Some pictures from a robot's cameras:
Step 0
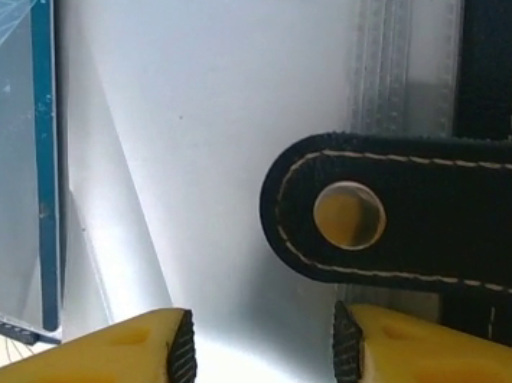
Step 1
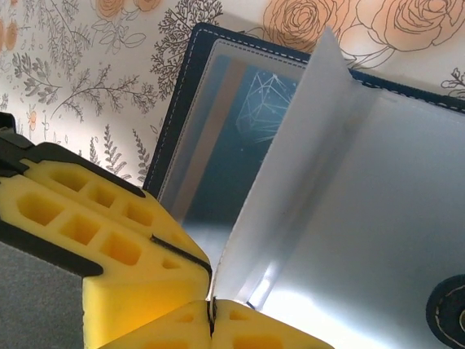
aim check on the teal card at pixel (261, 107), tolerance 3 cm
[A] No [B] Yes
A
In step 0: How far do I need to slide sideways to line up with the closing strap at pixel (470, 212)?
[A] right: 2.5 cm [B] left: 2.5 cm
A
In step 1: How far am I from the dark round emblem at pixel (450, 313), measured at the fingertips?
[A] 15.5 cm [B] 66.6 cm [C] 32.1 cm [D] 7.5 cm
D
